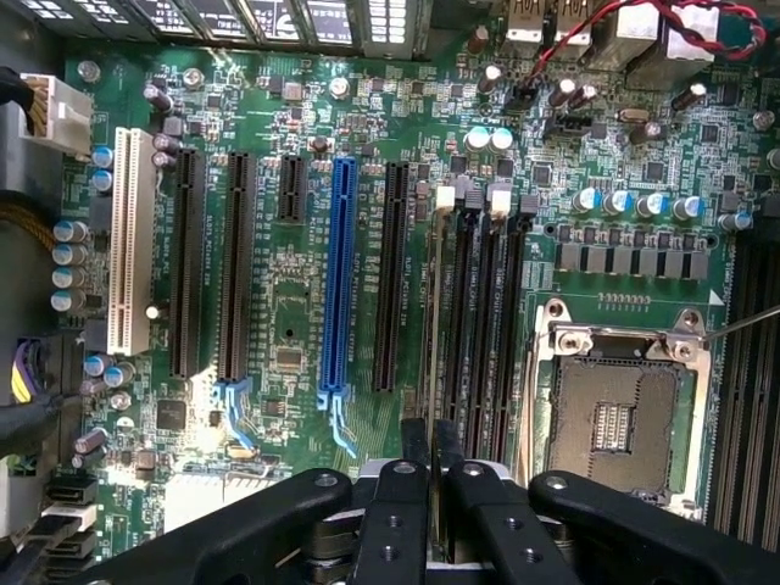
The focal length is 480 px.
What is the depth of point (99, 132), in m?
0.188
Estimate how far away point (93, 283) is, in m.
0.191
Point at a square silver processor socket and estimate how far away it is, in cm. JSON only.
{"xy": [622, 413], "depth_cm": 19.6}
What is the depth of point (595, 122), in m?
0.191
